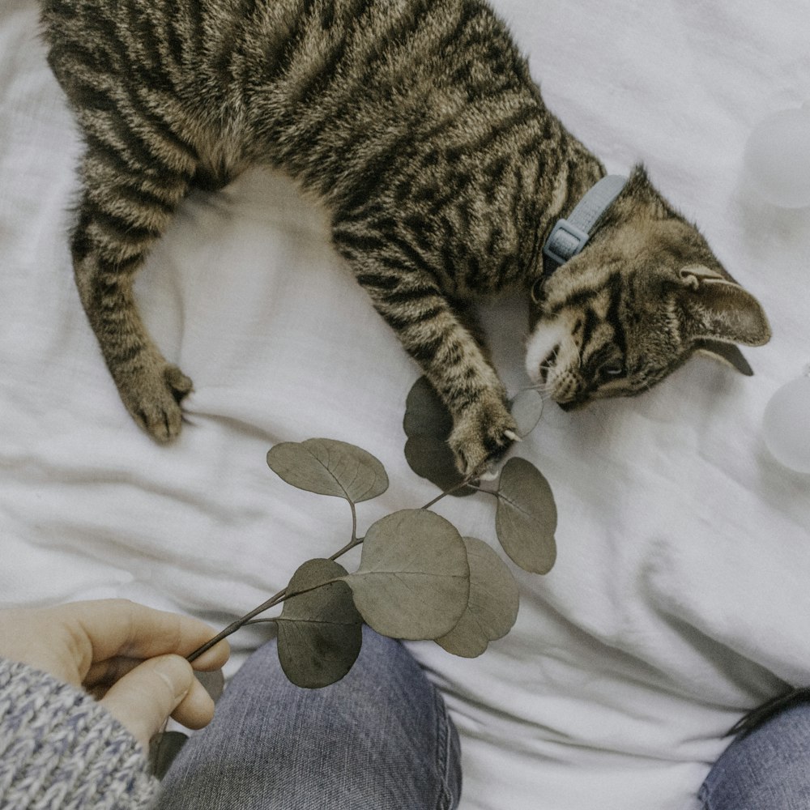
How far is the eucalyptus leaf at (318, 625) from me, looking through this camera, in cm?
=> 45.4 centimetres
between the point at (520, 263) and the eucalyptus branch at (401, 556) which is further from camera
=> the point at (520, 263)
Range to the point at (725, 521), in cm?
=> 66.3 centimetres
